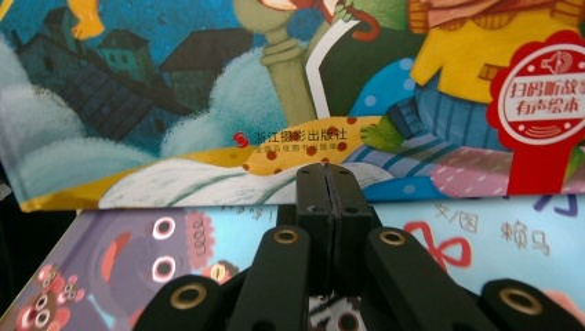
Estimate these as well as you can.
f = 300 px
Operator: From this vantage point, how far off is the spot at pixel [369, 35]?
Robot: Close to 0.096 metres.
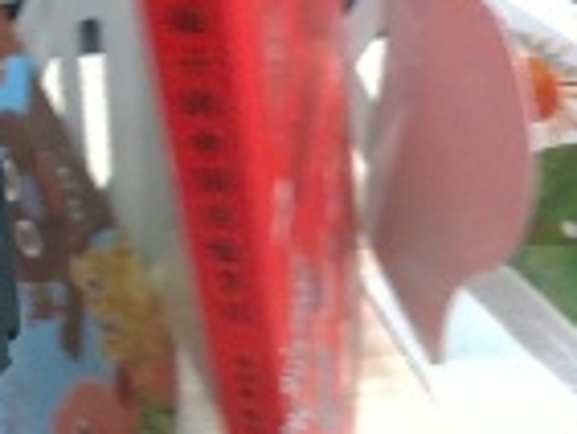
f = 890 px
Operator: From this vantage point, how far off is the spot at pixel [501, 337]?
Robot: Close to 0.343 metres.
